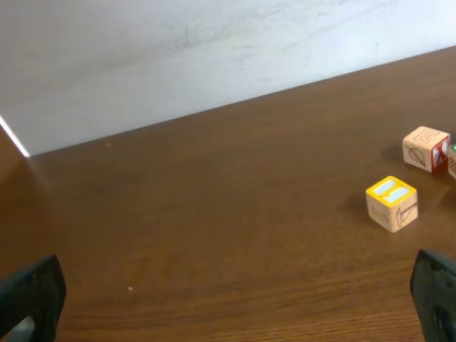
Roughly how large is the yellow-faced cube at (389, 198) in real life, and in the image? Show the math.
True span ≈ 4.2 cm
Endpoints: (378, 182), (407, 224)
Apparent span = sqrt((407 - 378)^2 + (224 - 182)^2) = 51 px
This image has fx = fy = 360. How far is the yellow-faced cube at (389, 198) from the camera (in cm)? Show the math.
Distance = focal length * true span / apparent span = 360 * 4.2 / 51 = 29.6 cm
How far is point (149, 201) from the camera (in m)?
0.453
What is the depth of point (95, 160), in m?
0.615
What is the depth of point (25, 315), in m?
0.079
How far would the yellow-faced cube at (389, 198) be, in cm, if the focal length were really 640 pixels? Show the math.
Distance = focal length * true span / apparent span = 640 * 4.2 / 51 = 52.7 cm
